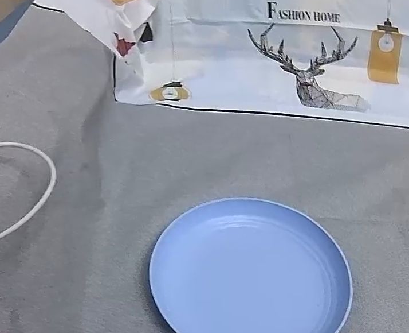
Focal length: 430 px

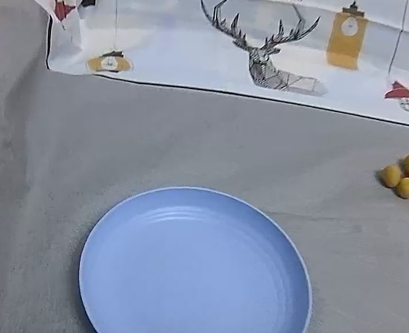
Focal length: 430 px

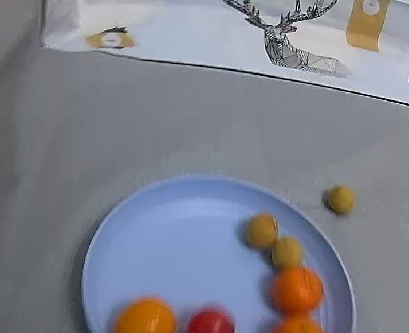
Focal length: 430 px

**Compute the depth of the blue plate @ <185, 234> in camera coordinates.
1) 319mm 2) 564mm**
1

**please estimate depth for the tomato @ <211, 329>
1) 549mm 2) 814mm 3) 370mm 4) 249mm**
4

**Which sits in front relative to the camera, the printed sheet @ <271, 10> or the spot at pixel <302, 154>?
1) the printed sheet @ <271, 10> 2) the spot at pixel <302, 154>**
2

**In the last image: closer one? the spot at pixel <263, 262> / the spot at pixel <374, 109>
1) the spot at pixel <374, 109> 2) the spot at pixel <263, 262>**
2

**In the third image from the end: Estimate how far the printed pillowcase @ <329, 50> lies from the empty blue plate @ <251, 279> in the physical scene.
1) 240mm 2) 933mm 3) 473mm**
3

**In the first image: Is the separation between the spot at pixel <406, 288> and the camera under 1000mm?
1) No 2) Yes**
2

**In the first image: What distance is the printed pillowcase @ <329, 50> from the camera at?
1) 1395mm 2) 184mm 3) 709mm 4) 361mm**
3

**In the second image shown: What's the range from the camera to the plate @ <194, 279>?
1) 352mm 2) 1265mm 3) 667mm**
1

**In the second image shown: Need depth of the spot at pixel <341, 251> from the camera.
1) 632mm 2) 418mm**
2

